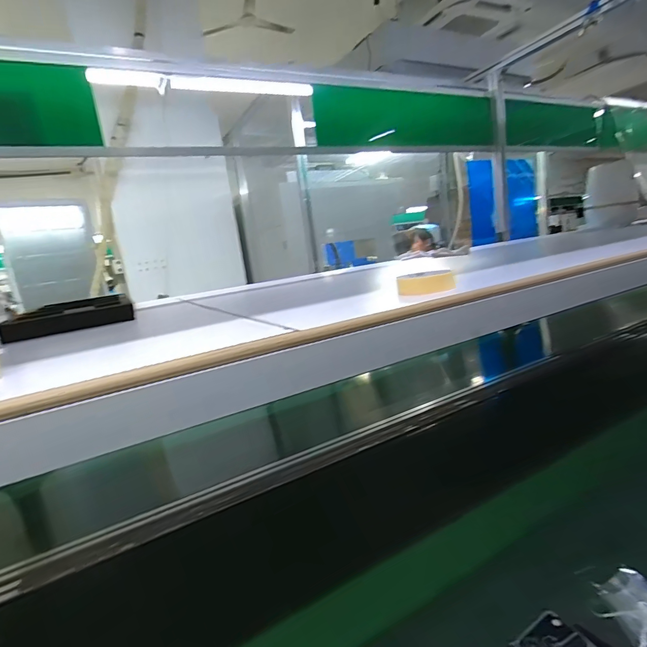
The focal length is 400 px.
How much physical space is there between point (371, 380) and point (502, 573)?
1.99 meters

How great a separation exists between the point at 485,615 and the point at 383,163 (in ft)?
8.05

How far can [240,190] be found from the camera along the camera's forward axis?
8.654 feet

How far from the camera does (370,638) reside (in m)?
0.71

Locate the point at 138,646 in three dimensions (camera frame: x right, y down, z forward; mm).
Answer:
(-321, 561, 695)

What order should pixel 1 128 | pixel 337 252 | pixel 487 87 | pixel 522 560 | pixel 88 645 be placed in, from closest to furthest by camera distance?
pixel 522 560, pixel 88 645, pixel 1 128, pixel 487 87, pixel 337 252

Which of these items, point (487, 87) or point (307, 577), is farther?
point (487, 87)

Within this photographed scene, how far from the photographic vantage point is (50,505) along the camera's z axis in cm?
114.3

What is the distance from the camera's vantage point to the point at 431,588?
68.4 cm

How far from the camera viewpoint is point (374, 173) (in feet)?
8.98

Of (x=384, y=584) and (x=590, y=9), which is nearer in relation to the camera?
(x=384, y=584)

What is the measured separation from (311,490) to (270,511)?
0.316ft

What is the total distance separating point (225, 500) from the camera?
0.81m

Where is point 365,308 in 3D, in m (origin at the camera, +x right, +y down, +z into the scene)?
(0.115, -0.041, 1.091)

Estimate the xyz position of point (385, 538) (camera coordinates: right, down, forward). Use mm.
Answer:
(114, 392, 732)

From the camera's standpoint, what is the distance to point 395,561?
0.72 meters

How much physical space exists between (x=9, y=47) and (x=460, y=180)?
6.094 feet

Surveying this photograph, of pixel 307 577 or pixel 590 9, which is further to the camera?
pixel 590 9

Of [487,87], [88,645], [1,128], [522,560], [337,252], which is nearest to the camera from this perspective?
[522,560]

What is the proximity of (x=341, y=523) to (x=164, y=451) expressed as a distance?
0.96 metres

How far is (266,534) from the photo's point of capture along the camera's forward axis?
79.0 cm

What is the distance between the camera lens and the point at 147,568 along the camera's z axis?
0.75 metres

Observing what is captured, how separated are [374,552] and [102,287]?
246.7 centimetres
